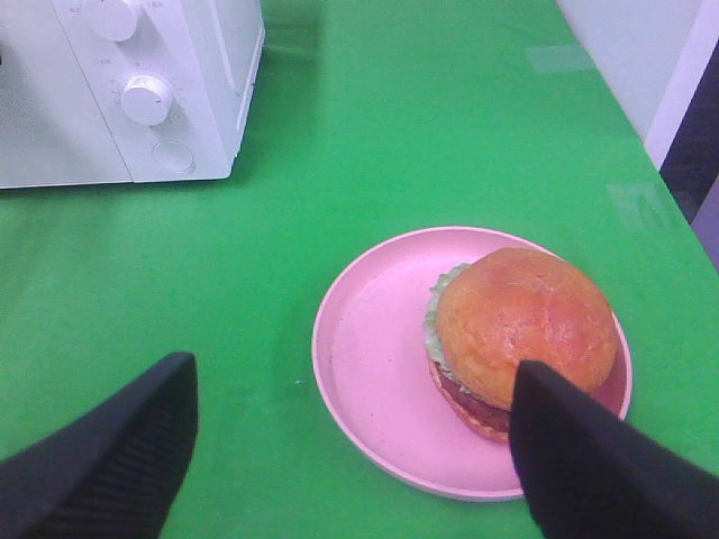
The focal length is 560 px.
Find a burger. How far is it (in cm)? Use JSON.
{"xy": [515, 305], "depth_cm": 31.5}
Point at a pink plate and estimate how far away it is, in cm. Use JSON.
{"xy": [380, 395], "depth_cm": 38.4}
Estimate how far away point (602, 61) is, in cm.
63.5
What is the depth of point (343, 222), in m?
0.50
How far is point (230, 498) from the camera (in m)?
0.35
